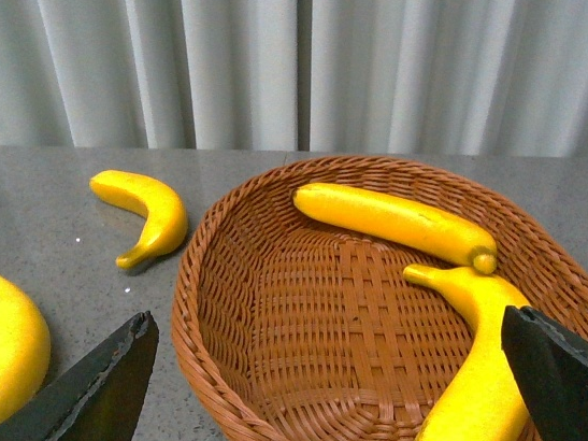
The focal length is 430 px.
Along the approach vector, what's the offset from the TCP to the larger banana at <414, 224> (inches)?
9.3 in more.
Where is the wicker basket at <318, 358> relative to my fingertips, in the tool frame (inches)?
Move 0.6 in to the right, 5.8 in down and 4.8 in forward.
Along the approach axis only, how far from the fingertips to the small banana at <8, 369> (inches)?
Roughly 3.6 in ahead of the tips.
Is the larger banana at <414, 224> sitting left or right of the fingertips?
Right, no doubt.
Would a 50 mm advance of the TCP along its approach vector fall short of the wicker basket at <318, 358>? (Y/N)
Y
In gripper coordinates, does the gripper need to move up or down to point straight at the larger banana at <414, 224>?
To aim directly at the larger banana at <414, 224>, the end effector must shift, in its own frame, down.
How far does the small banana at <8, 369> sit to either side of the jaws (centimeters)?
16.6 cm to the left or so.
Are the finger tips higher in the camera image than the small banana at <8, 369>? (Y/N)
Y.
